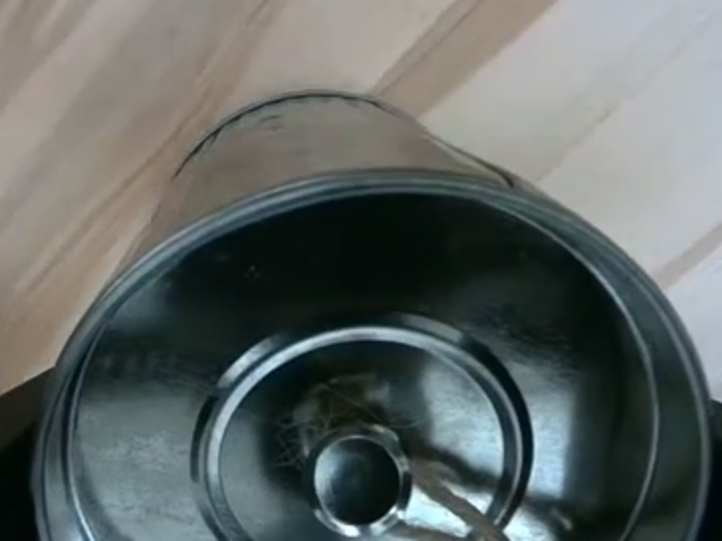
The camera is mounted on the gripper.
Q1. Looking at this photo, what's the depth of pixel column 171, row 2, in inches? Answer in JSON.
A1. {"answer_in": 5.4}

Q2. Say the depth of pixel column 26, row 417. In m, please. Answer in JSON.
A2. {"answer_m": 0.073}

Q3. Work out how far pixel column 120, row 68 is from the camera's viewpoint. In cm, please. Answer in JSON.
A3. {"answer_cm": 14.0}

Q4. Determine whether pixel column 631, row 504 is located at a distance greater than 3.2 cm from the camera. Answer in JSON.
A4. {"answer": true}

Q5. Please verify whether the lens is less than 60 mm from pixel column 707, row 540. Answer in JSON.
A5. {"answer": false}

